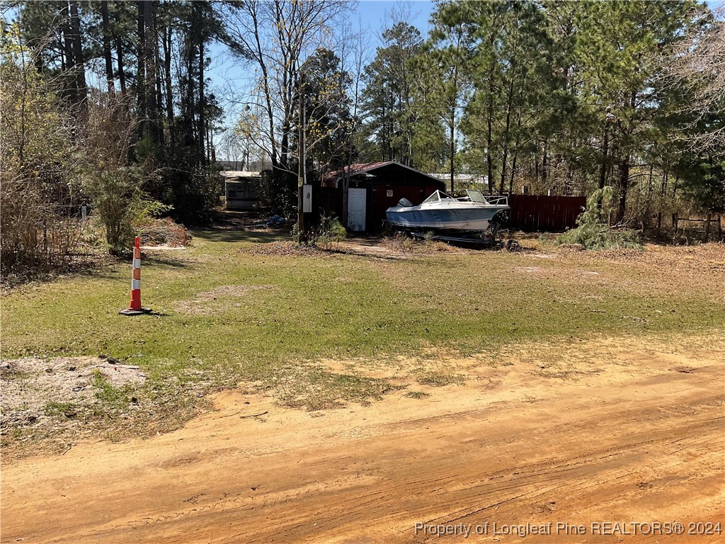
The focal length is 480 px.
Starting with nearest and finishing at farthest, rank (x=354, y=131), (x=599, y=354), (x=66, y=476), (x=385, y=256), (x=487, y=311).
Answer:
(x=66, y=476) → (x=599, y=354) → (x=487, y=311) → (x=385, y=256) → (x=354, y=131)

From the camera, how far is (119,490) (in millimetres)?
2877

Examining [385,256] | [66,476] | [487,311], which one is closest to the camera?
[66,476]

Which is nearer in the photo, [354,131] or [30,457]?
[30,457]

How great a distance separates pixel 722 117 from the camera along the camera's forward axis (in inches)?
736

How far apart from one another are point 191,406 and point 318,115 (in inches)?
809

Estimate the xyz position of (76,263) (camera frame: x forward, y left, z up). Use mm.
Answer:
(10305, 6101, 173)

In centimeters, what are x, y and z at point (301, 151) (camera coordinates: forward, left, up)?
(1577, 197, 391)

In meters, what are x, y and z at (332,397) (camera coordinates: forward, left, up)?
(4.30, 0.27, -1.12)

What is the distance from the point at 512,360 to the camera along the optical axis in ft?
18.0

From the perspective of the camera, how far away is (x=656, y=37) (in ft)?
58.5

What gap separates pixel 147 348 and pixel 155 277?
4.71 meters

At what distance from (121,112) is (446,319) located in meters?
16.4

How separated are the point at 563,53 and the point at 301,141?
14.4 metres

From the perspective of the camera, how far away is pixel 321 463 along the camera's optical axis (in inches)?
127

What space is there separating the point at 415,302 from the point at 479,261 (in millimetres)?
5795

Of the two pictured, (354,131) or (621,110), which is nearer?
(621,110)

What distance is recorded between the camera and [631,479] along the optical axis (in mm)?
3105

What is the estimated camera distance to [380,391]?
4492mm

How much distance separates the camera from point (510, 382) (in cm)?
480

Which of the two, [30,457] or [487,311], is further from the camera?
[487,311]

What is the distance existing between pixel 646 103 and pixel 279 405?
66.1ft

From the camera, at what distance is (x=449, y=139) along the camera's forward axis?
24141 millimetres
